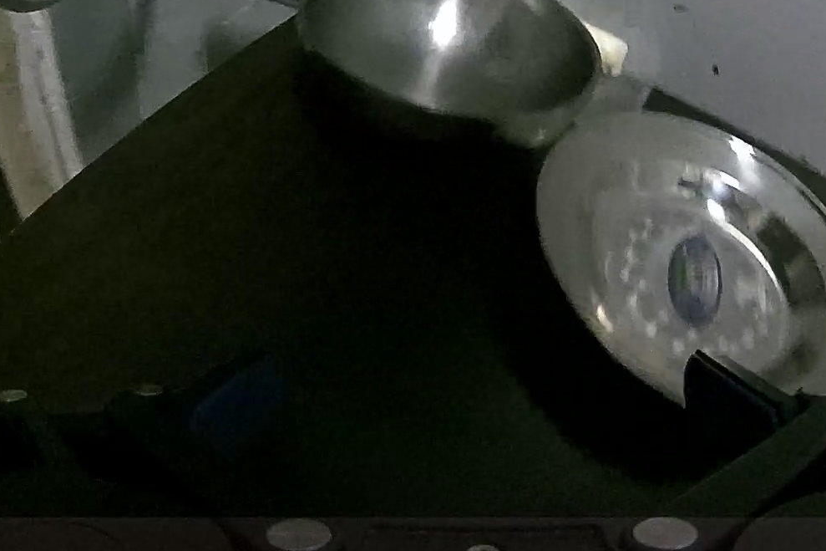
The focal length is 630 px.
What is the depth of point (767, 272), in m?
0.27
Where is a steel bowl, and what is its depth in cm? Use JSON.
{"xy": [455, 44], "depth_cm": 30.3}
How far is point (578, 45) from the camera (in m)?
0.28
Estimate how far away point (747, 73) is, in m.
0.35
